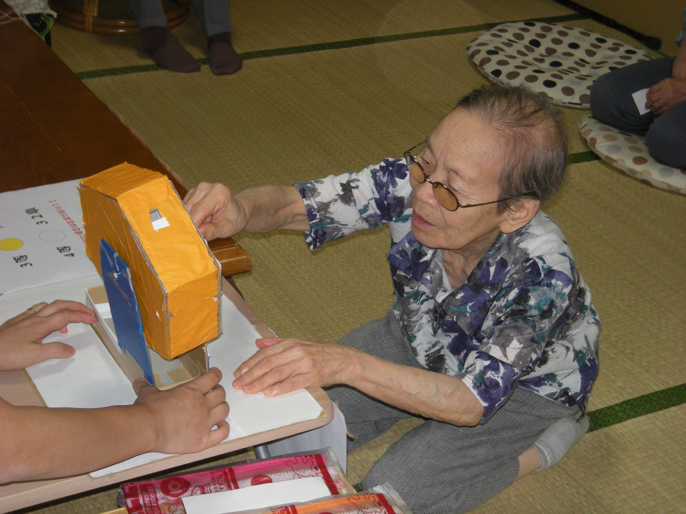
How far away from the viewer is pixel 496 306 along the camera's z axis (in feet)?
3.74

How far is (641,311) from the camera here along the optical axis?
6.46ft

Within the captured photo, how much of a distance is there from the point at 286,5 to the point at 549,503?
2.94 m

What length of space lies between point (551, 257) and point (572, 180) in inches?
60.5

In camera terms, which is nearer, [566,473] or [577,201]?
[566,473]

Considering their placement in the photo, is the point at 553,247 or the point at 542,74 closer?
the point at 553,247

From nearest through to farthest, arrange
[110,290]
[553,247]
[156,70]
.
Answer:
[110,290], [553,247], [156,70]

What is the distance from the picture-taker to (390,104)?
287 cm

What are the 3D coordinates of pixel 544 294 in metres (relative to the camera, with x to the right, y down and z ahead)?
(0.33, 0.06, 1.07)

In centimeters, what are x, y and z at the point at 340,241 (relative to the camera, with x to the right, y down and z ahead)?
(-1, -5, 216)

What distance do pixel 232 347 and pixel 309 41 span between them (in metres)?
2.58

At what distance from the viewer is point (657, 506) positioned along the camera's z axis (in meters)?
1.46

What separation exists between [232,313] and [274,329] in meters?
0.80

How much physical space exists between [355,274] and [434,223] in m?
0.91

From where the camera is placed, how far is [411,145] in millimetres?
2596

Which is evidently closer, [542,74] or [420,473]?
[420,473]

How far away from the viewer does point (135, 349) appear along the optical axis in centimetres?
82

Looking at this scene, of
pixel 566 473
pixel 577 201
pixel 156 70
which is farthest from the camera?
pixel 156 70

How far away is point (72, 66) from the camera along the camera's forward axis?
2.83 meters

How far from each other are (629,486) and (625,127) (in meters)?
1.70

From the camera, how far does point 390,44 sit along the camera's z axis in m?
3.33

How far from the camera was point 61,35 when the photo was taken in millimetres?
3064

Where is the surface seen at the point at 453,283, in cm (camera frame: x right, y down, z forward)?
(22, 5, 130)
